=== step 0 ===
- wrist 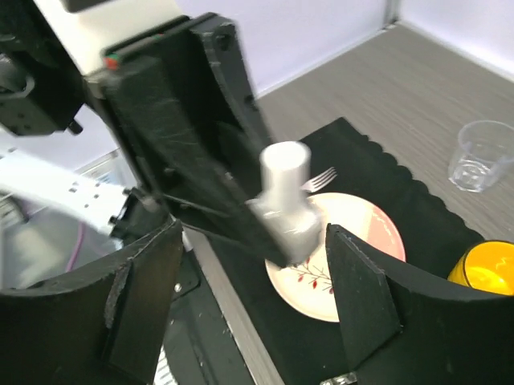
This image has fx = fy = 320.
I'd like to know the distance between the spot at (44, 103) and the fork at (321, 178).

Close to 44.2 centimeters.

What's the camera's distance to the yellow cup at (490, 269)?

The yellow cup at (490, 269) sits about 41.7 centimeters away.

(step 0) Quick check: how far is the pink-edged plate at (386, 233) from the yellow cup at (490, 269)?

Around 13.8 centimeters.

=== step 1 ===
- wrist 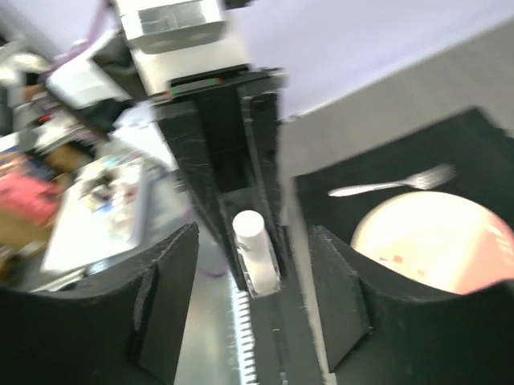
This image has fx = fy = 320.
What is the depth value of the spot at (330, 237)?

About 12.1 centimeters.

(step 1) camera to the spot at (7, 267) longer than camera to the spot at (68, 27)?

yes

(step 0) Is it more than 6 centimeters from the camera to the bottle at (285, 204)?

yes

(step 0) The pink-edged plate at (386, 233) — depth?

48.4 centimeters.

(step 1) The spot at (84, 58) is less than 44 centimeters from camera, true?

yes

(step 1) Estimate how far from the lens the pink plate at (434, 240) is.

It's about 45.2 centimeters away.

